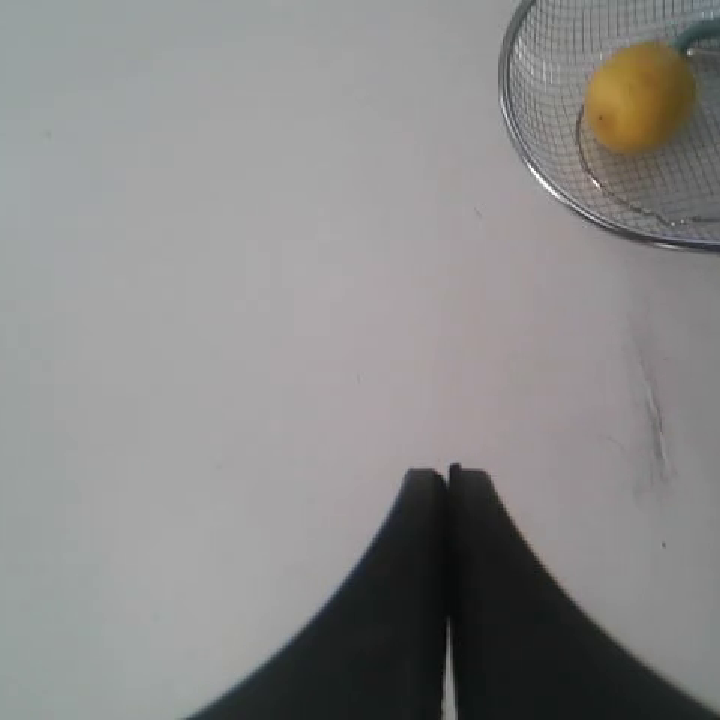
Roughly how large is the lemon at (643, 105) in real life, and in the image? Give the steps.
True size ~ 5.7 cm
Edges: (617, 53), (662, 142)
Apparent size = sqrt((662 - 617)**2 + (142 - 53)**2) = 100 px
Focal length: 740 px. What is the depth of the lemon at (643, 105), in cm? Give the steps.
Distance from the camera = focal length * true size / apparent size = 740 * 5.7 / 100 = 42.2 cm
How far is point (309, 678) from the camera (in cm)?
6.4
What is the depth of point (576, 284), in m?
0.44
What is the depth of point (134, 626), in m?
0.38
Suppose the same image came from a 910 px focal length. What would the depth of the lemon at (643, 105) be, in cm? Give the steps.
Distance from the camera = focal length * true size / apparent size = 910 * 5.7 / 100 = 51.9 cm
